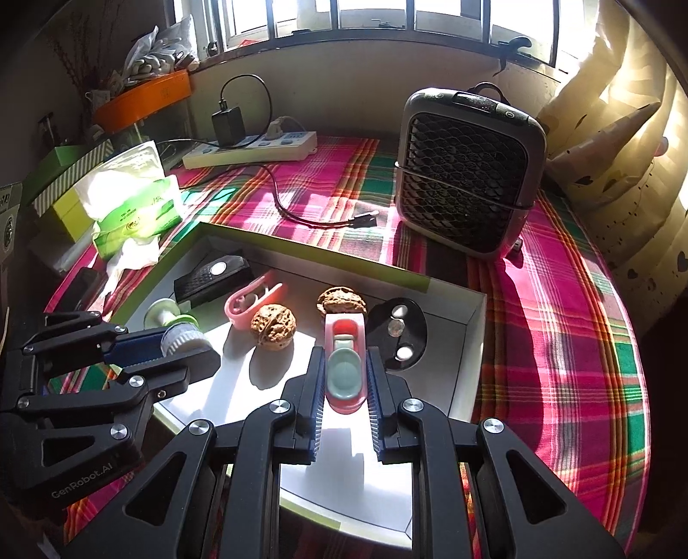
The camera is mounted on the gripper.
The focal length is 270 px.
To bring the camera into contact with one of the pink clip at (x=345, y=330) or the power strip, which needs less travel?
The pink clip.
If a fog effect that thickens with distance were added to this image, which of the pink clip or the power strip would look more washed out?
The power strip.
